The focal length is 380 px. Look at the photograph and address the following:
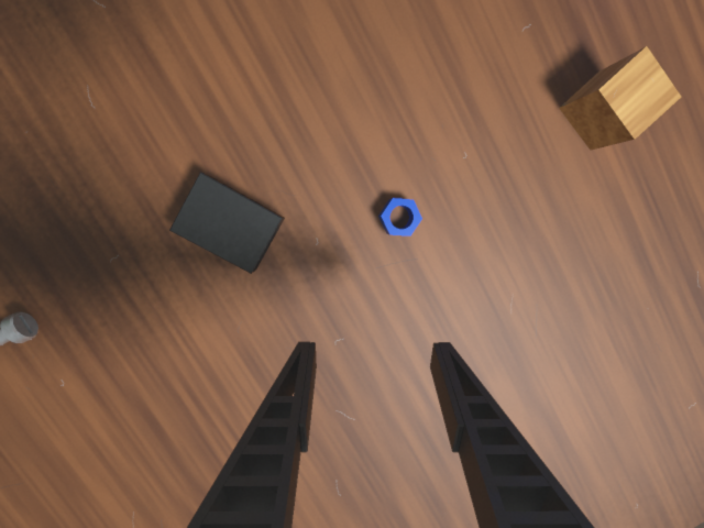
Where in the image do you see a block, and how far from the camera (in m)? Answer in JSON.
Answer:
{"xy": [227, 223], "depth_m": 0.185}

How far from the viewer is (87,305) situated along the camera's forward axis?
201 mm

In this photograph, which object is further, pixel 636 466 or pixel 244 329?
pixel 636 466

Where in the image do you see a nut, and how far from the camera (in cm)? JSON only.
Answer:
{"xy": [411, 213], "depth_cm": 20.2}

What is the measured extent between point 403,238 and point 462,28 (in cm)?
11.5

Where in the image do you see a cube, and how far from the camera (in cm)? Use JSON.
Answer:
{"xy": [620, 100], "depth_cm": 18.2}

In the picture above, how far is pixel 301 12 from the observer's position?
0.633 feet

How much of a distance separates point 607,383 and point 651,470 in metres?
0.070

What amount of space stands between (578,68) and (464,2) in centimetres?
7.2

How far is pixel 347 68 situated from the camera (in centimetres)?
19.8

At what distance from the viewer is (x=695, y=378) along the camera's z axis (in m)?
0.238

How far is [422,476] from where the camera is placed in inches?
9.05

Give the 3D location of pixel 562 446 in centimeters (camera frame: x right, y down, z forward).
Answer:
(13.1, 11.3, 23.6)

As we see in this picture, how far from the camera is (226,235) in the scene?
7.32 inches

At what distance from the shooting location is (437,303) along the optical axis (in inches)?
8.56

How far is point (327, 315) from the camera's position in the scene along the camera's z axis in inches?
8.38

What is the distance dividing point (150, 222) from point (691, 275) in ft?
1.031

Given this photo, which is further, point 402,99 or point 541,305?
point 541,305

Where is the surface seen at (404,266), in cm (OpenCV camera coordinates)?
(2.9, 0.2, 21.3)

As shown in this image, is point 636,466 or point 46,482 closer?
point 46,482
